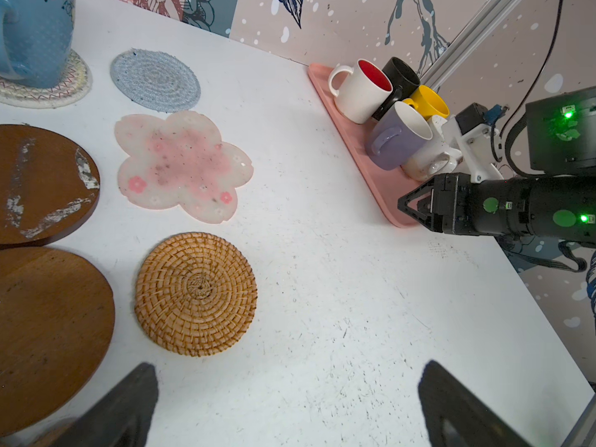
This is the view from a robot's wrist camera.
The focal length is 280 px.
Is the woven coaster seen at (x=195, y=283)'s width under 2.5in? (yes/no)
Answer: no
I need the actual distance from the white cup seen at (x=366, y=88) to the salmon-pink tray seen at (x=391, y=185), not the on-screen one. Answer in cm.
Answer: 17.2cm
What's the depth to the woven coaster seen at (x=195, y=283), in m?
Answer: 0.252m
